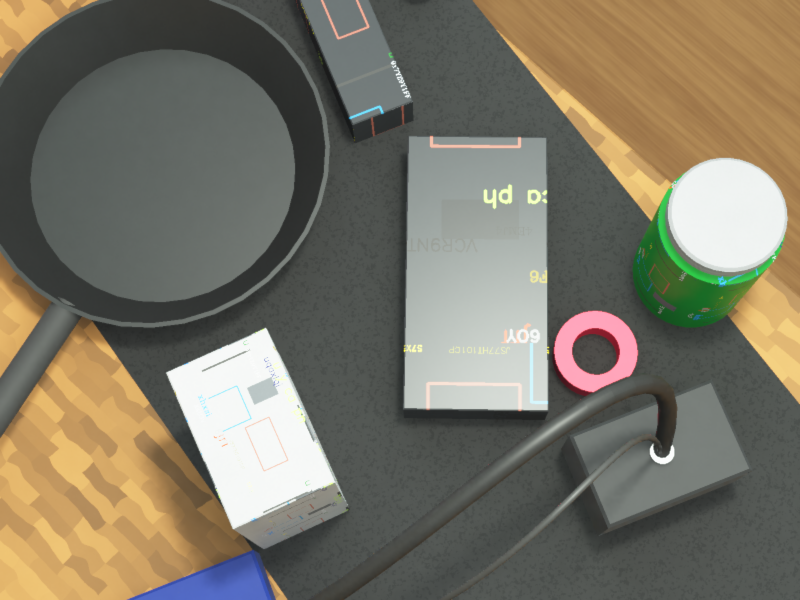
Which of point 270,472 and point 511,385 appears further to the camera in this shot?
point 511,385

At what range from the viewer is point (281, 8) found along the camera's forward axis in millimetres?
1080

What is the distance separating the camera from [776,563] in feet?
3.216

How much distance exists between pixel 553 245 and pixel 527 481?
164mm

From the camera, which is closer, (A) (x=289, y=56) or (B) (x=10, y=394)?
(B) (x=10, y=394)

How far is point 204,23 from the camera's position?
104.9 cm

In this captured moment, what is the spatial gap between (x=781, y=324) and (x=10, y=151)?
54.3 cm

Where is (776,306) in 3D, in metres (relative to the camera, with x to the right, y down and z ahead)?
(0.257, 0.004, 1.021)

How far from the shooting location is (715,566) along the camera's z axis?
981 mm

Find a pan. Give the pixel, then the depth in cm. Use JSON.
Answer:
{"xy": [152, 168], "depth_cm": 104.9}

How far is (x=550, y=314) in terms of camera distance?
1023mm

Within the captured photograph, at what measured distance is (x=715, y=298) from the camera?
93.1 centimetres

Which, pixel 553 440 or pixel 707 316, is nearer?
pixel 553 440

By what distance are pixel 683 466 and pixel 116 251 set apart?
16.16 inches

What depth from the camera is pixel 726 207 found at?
0.886 meters

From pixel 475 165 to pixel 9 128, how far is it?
323 millimetres

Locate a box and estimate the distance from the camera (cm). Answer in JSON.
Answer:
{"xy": [257, 441], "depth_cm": 84.6}

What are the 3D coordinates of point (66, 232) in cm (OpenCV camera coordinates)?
(-23.2, -4.7, 103.9)

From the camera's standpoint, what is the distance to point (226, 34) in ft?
3.441
